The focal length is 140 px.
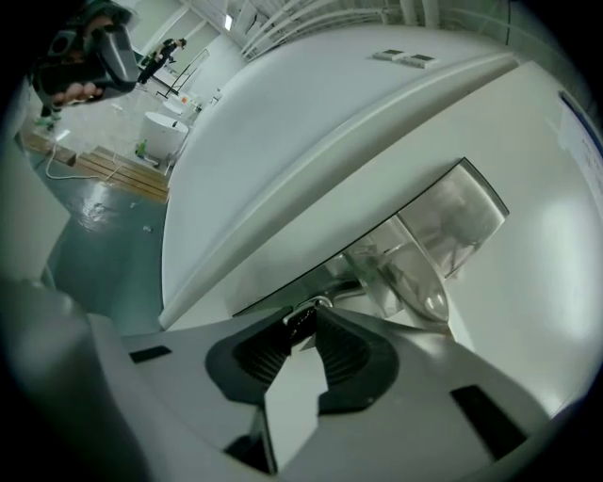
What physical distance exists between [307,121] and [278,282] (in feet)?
1.068

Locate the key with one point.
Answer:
[302,320]

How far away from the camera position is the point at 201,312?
221 millimetres

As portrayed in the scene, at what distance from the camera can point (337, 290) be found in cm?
11.7

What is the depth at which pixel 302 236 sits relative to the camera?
14.5 cm

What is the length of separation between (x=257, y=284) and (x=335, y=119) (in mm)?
314

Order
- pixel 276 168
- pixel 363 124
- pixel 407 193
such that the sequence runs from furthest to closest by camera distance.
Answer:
pixel 276 168, pixel 363 124, pixel 407 193

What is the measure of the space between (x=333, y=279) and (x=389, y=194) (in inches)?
3.61

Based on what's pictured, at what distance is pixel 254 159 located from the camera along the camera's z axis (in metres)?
0.317

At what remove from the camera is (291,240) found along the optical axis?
0.494 feet

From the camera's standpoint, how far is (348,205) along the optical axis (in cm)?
12.9

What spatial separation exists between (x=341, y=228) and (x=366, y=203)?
3.2 cm

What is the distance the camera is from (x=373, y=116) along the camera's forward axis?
0.168m

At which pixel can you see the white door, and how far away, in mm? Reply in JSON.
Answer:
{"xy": [377, 141], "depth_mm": 158}

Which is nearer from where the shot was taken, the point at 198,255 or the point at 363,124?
the point at 363,124

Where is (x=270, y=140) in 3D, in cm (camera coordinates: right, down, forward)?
(-7.5, -24.2, 30.9)

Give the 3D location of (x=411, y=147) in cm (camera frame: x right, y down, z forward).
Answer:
(11.2, -9.3, 10.9)

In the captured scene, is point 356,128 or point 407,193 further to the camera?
point 356,128

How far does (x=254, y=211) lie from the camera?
240mm

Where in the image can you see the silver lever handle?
(415, 278)
